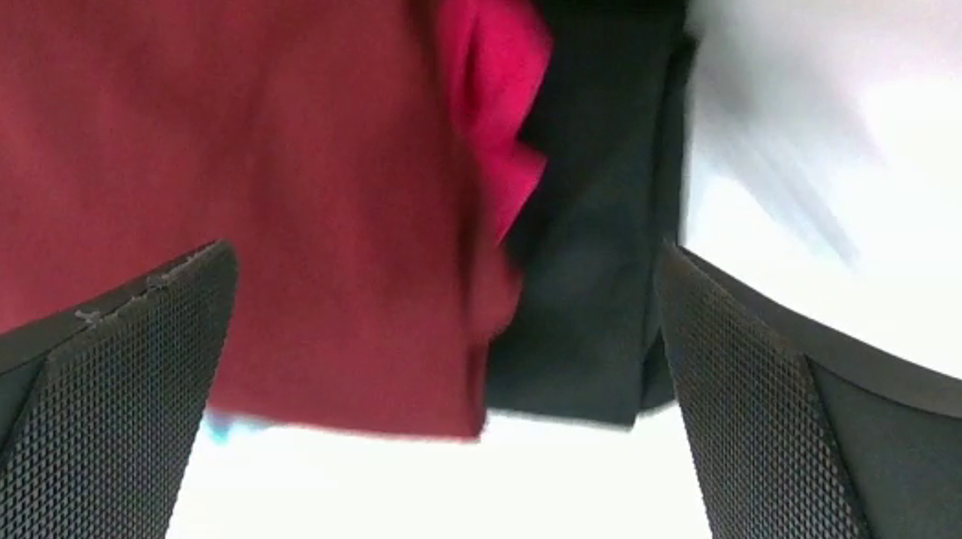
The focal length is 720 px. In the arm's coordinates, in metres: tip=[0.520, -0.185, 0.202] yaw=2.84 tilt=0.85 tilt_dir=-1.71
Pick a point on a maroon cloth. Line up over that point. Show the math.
Maroon cloth: at (134, 63)
Spot straight below the gripper: (496, 220)
Offset right in the picture ≈ -0.111 m
Offset up in the picture ≈ 0.048 m
Picture right, in the arm's axes = (cos(yaw), sin(yaw)) = (cos(2.84), sin(2.84)) = (-0.955, 0.297)
Picture up, in the arm's axes = (-sin(yaw), cos(yaw)) = (-0.297, -0.955)
Move = offset right × picture right + offset up × picture up = -0.111 × (-0.955, 0.297) + 0.048 × (-0.297, -0.955) = (0.092, -0.079) m
Goal = tip + move = (0.520, -0.185) + (0.092, -0.079) = (0.612, -0.264) m
Length of the move = √(0.092² + (-0.079)²) = 0.121 m
Lined up before the move (within 0.02 m)? 0.121 ≥ 0.02, so no
